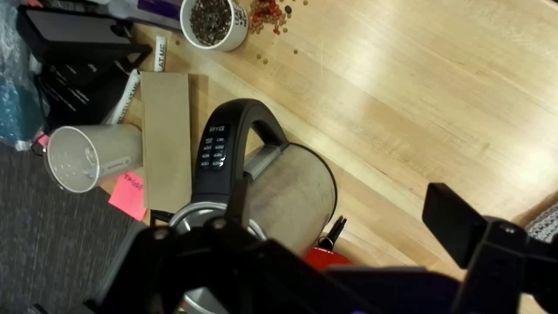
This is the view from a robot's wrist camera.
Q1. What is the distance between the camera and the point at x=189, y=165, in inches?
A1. 20.2 inches

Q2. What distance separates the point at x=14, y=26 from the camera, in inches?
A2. 16.0 inches

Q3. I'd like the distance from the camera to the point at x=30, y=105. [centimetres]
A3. 43.2 centimetres

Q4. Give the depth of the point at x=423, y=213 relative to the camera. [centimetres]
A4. 16.1 centimetres

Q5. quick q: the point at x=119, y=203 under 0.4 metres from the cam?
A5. No

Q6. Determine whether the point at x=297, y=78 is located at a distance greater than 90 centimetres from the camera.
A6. No

